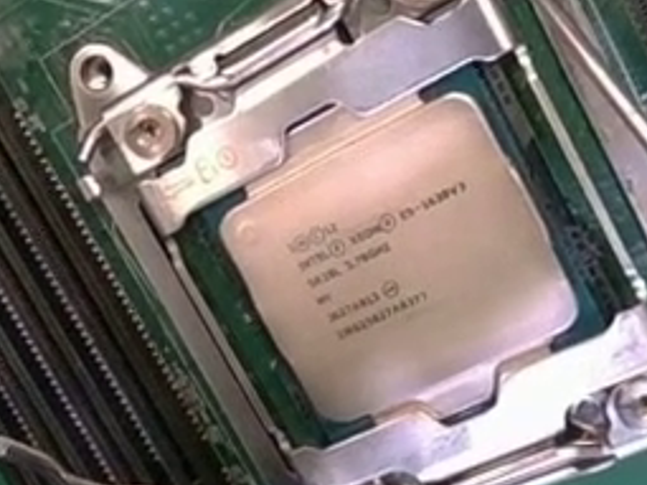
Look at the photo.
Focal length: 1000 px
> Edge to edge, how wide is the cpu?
4.3 centimeters
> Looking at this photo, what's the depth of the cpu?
14.8 centimeters
